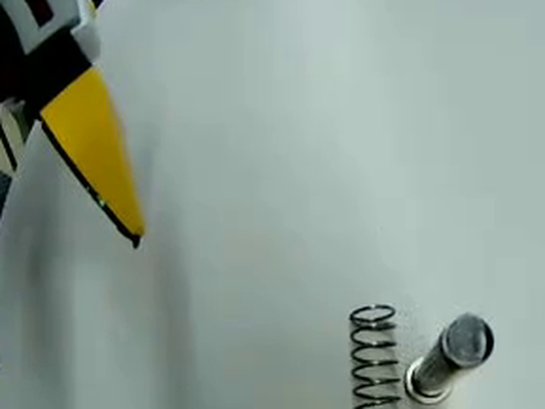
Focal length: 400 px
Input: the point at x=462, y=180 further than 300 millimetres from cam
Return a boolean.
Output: false
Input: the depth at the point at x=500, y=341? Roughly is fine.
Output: around 118 millimetres
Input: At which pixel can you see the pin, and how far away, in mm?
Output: x=449, y=360, 69 millimetres
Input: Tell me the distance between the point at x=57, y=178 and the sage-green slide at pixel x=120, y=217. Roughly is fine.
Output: not in frame
